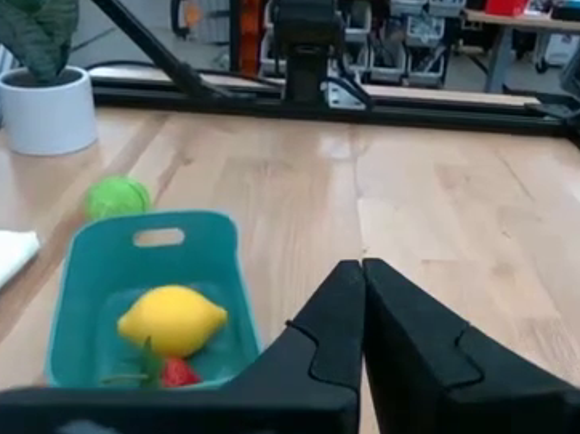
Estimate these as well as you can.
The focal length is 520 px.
In normalised coordinates running from -1 at the left edge to +1 at the right edge, is the yellow lemon-shaped fruit at column 172, row 317's horizontal coordinate negative or positive?
Negative.
If the white pot at column 47, row 111 were pushed directly away from the centre of the photo, which way would it move in the image, right or left?
Left.
